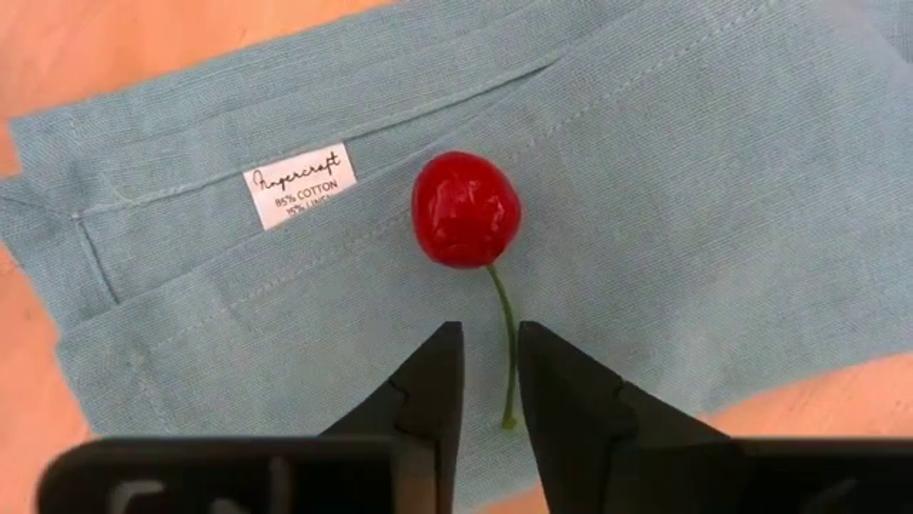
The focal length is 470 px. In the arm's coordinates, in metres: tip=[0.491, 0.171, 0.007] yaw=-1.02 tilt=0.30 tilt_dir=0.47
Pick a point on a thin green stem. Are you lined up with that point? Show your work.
Thin green stem: at (508, 317)
Where the gripper would land: (494, 332)
Error right in the picture ~ 0.003 m
Error up in the picture ~ 0.004 m
Picture right, in the arm's axes = (cos(yaw), sin(yaw)) = (cos(-1.02), sin(-1.02)) = (0.523, -0.852)
Picture up, in the arm's axes = (-sin(yaw), cos(yaw)) = (0.852, 0.523)
Move = error right * picture right + error up * picture up = 0.003 * (0.523, -0.852) + 0.004 * (0.852, 0.523) = (0.005, 0.000) m
Target = tip + move = (0.491, 0.171) + (0.005, 0.000) = (0.496, 0.171) m
Length of the move = sqrt(0.005**2 + 0.000**2) = 0.005 m
Lined up (within 0.02 m)? 0.005 < 0.02, so yes
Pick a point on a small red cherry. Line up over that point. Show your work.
Small red cherry: at (464, 209)
Where the gripper would land: (494, 332)
Error right in the picture ~ -0.009 m
Error up in the picture ~ 0.030 m
Picture right, in the arm's axes = (cos(yaw), sin(yaw)) = (cos(-1.02), sin(-1.02)) = (0.523, -0.852)
Picture up, in the arm's axes = (-sin(yaw), cos(yaw)) = (0.852, 0.523)
Move = error right * picture right + error up * picture up = -0.009 * (0.523, -0.852) + 0.030 * (0.852, 0.523) = (0.021, 0.023) m
Target = tip + move = (0.491, 0.171) + (0.021, 0.023) = (0.512, 0.194) m
Length of the move = sqrt(0.021**2 + 0.023**2) = 0.031 m
Lined up before the move (within 0.02 m)? 0.031 >= 0.02, so no
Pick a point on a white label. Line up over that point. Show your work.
White label: at (303, 183)
Where the gripper would land: (494, 332)
Error right in the picture ~ -0.047 m
Error up in the picture ~ 0.037 m
Picture right, in the arm's axes = (cos(yaw), sin(yaw)) = (cos(-1.02), sin(-1.02)) = (0.523, -0.852)
Picture up, in the arm's axes = (-sin(yaw), cos(yaw)) = (0.852, 0.523)
Move = error right * picture right + error up * picture up = -0.047 * (0.523, -0.852) + 0.037 * (0.852, 0.523) = (0.007, 0.059) m
Target = tip + move = (0.491, 0.171) + (0.007, 0.059) = (0.498, 0.230) m
Length of the move = sqrt(0.007**2 + 0.059**2) = 0.059 m
Lined up before the move (within 0.02 m)? 0.059 >= 0.02, so no
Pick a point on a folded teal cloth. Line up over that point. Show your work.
Folded teal cloth: at (685, 187)
Where the gripper would land: (494, 332)
Error right in the picture ~ 0.045 m
Error up in the picture ~ 0.036 m
Picture right, in the arm's axes = (cos(yaw), sin(yaw)) = (cos(-1.02), sin(-1.02)) = (0.523, -0.852)
Picture up, in the arm's axes = (-sin(yaw), cos(yaw)) = (0.852, 0.523)
Move = error right * picture right + error up * picture up = 0.045 * (0.523, -0.852) + 0.036 * (0.852, 0.523) = (0.054, -0.020) m
Target = tip + move = (0.491, 0.171) + (0.054, -0.020) = (0.545, 0.151) m
Length of the move = sqrt(0.054**2 + (-0.020)**2) = 0.058 m
Lined up before the move (within 0.02 m)? 0.058 >= 0.02, so no
